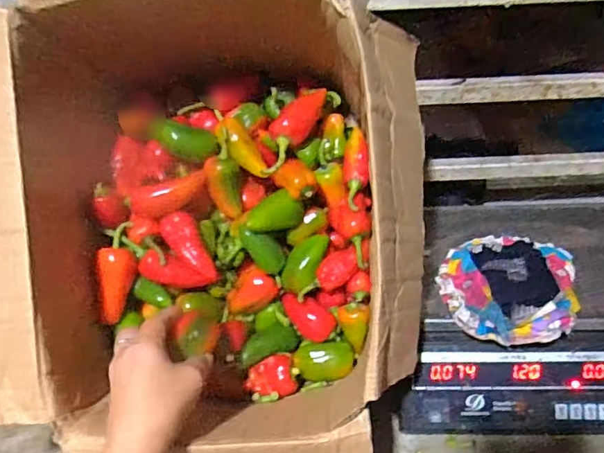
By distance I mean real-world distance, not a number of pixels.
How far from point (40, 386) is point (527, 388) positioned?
1.565ft

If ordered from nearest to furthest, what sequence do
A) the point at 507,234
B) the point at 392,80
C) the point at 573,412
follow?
the point at 392,80 < the point at 573,412 < the point at 507,234

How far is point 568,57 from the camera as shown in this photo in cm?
71.4

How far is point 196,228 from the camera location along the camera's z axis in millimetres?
578

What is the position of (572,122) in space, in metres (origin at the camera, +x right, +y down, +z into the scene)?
(0.405, -0.156, 0.756)

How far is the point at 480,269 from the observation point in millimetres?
602

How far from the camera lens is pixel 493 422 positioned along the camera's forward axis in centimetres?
55.4

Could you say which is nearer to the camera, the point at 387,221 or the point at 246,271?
the point at 387,221

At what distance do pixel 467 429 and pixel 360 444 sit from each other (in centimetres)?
20.6

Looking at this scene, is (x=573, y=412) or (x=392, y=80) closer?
(x=392, y=80)

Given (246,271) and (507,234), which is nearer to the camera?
(246,271)

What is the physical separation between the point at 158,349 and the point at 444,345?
0.311 meters

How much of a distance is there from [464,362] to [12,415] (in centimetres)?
43.3

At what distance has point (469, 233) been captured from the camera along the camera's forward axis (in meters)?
0.686

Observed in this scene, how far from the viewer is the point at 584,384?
0.547 m

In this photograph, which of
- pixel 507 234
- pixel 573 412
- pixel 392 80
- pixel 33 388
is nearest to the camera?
pixel 33 388

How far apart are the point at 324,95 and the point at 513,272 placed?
11.71 inches

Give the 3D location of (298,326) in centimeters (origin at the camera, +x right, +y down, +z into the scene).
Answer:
(-0.3, 11.2, 57.8)

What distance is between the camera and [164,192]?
1.835 ft

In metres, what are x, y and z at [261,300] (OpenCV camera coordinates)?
(-0.043, 0.083, 0.582)

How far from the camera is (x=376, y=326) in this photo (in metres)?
0.412

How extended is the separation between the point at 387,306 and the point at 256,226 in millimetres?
178

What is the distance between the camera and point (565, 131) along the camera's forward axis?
769 millimetres
